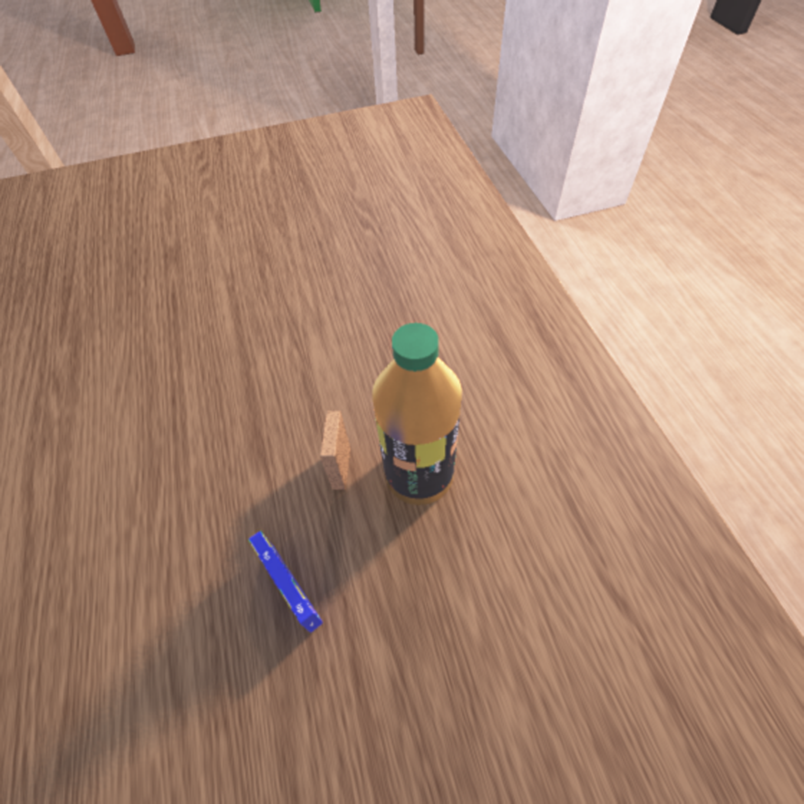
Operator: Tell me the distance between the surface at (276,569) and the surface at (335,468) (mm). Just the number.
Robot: 94
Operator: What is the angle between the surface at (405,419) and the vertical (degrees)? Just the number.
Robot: 27
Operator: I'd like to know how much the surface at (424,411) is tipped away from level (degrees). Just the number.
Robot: 63
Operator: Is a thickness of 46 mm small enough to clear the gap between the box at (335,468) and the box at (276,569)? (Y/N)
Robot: Y
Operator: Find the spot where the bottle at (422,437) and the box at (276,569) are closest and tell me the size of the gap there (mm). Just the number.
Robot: 113
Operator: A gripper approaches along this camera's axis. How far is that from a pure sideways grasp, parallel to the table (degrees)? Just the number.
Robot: 57
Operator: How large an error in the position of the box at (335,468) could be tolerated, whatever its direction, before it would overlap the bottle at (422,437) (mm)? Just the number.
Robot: 36
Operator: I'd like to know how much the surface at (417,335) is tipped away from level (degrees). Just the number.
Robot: 0
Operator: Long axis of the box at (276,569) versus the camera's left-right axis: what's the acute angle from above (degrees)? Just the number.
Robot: 52
